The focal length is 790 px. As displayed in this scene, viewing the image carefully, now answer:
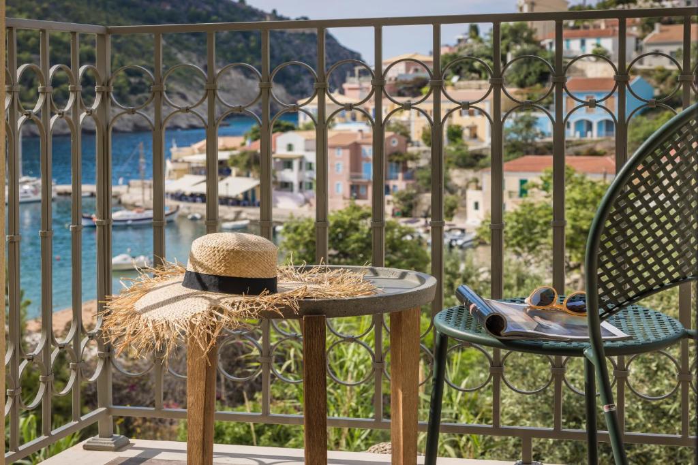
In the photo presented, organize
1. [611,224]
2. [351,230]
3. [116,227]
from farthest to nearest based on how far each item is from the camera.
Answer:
[116,227], [351,230], [611,224]

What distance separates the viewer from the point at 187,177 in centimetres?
2286

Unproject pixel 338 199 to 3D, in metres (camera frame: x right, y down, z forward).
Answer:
(-0.35, -1.07, 25.83)

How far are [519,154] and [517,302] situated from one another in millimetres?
23360

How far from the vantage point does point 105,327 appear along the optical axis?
130 centimetres

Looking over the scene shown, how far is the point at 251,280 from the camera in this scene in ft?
4.42

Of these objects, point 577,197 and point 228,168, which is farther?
point 228,168

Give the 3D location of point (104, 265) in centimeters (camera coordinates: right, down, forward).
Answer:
(-64, 9, 205)

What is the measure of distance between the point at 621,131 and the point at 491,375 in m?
0.64

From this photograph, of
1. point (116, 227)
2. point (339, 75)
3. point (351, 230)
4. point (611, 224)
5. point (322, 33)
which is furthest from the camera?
point (339, 75)

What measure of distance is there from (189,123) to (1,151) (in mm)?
23881

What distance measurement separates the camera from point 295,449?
2.06m

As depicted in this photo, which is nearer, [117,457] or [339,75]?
[117,457]

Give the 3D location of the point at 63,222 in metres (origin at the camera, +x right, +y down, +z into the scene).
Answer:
(-8.43, -0.30, 23.28)

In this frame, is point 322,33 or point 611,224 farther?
point 322,33

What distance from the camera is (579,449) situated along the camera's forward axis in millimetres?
6484

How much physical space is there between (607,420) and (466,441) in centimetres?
480

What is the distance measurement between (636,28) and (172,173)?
16.9 metres

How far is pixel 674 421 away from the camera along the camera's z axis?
7574mm

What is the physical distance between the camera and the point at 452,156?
77.4 feet

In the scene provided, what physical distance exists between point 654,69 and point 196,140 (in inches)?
549

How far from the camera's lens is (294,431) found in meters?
7.60

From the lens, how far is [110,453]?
2027mm
